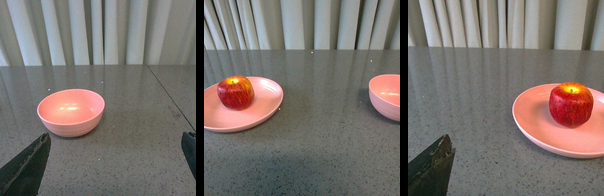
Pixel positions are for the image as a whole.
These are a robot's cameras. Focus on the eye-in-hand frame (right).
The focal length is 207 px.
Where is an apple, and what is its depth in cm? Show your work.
Pixel: (571, 104)
Edges: (571, 82), (571, 128)
Apparent span = 128 - 82 = 46 px
Actual span ~ 7.5 cm
Distance = focal length * actual span / apparent span = 207 * 7.5 / 46 = 33.8 cm
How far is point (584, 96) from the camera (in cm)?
31.6
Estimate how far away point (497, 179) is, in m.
0.258
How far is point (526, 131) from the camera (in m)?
0.317
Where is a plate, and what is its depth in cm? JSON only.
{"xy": [599, 138], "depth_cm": 32.6}
